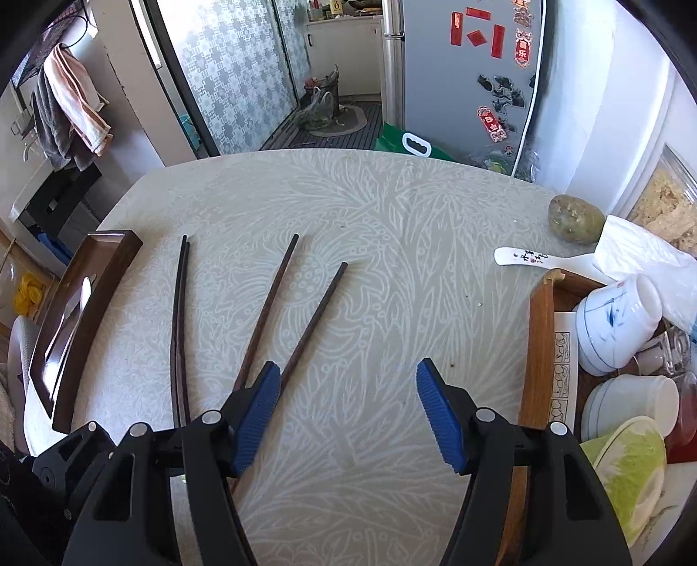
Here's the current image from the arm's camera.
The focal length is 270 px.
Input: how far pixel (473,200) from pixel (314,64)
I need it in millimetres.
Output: 2008
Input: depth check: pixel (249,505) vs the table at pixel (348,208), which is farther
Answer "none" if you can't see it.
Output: table at pixel (348,208)
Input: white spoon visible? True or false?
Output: true
